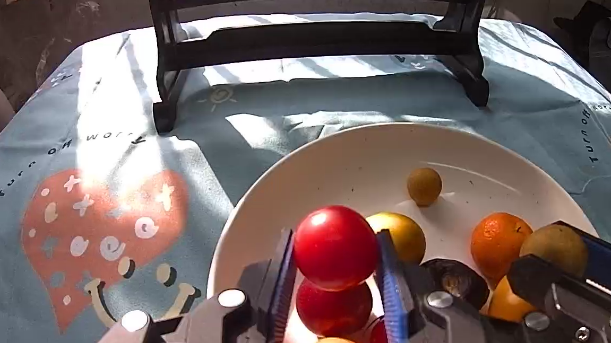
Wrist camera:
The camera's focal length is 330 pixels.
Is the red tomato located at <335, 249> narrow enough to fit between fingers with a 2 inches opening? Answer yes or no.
Yes.
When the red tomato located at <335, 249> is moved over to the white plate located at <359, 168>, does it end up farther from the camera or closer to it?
farther
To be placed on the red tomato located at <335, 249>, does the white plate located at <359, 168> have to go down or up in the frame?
down
